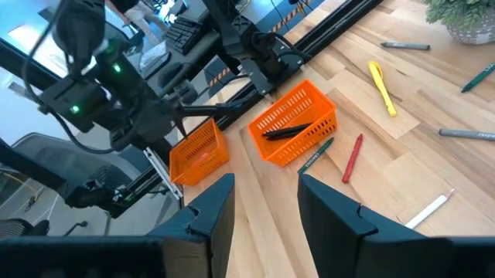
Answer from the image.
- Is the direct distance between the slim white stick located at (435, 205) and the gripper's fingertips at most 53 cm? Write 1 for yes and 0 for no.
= 1
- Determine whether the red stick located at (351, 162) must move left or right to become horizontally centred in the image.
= left
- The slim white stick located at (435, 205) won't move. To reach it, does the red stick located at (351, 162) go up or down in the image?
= down
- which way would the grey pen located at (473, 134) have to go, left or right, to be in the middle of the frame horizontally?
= left
